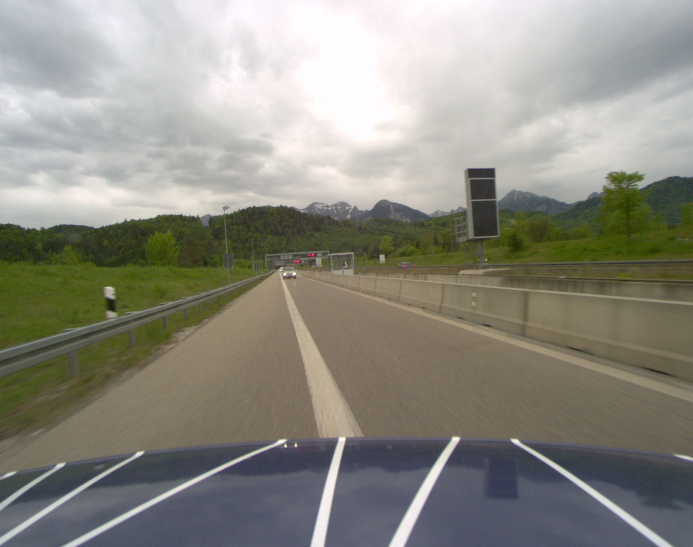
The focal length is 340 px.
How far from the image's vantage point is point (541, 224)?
46312 mm

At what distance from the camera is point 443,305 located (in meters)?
9.83

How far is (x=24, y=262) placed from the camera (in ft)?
65.4

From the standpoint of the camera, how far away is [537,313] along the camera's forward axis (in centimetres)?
625

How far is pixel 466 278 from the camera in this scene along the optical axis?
51.5 feet

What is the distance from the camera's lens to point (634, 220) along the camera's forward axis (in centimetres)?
3510

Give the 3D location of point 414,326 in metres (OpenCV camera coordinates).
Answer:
(1.77, 1.37, 8.76)

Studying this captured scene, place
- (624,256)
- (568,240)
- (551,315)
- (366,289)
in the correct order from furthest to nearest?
(568,240) > (624,256) > (366,289) > (551,315)

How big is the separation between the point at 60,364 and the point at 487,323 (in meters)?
7.75

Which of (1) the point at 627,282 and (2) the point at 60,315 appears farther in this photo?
(2) the point at 60,315

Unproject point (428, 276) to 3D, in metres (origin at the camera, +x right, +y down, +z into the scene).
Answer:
(4.80, 0.18, 19.77)

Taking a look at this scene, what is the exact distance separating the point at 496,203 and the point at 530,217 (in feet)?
125

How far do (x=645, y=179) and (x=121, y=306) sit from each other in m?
41.0

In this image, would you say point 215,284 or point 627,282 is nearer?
point 627,282

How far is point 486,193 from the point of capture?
50.6ft

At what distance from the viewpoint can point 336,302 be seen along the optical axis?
50.0 feet

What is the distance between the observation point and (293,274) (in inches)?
1980

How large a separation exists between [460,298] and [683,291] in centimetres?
452

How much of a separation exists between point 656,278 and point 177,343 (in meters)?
12.1

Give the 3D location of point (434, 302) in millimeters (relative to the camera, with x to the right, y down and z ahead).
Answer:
(2704, 898, 10385)

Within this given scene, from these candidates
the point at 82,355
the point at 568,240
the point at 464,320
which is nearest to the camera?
the point at 82,355

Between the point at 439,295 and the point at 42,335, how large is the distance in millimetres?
11139

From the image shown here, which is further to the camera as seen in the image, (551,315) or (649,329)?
(551,315)
